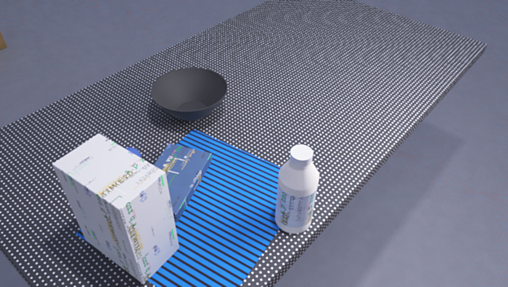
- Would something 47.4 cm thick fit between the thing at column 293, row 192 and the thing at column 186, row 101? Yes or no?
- No.
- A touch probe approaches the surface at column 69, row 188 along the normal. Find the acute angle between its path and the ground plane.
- 0°.
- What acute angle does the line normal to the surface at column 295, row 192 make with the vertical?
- 89°.
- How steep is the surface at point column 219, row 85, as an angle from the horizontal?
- 58°.
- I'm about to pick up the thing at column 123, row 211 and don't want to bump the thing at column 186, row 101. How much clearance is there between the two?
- 19.2 cm.
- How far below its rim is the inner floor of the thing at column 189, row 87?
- 5.6 cm.
